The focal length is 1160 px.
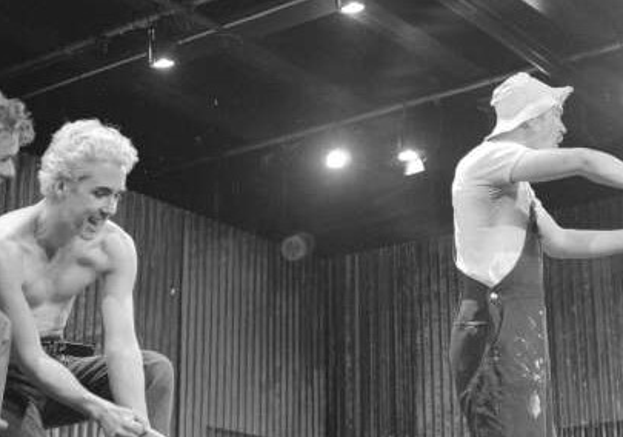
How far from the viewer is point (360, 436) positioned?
943 cm

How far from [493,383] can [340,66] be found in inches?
180

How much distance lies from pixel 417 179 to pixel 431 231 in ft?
2.83

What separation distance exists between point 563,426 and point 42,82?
14.4ft

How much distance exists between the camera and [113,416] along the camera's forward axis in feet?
9.73

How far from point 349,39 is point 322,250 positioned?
320 cm

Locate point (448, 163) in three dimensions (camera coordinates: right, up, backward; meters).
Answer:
(0.99, 0.39, -8.48)

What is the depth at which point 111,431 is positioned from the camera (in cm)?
301

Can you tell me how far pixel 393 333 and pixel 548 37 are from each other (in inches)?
125

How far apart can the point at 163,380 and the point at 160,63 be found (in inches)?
150

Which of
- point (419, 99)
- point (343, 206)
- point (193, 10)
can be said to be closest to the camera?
point (193, 10)

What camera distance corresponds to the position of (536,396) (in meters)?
3.20

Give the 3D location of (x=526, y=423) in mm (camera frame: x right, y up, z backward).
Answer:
(593, -565, -3157)

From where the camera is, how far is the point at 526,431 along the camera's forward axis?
3.15 m

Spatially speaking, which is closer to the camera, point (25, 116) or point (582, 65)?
point (25, 116)

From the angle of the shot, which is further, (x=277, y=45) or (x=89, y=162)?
(x=277, y=45)

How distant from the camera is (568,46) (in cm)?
734

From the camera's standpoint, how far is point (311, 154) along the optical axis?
8.62m

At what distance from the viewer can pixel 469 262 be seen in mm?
3444

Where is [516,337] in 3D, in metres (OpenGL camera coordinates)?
(0.58, -0.34, -3.28)

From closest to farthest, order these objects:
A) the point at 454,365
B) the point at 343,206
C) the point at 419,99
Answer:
1. the point at 454,365
2. the point at 419,99
3. the point at 343,206

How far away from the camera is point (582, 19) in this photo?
704 cm
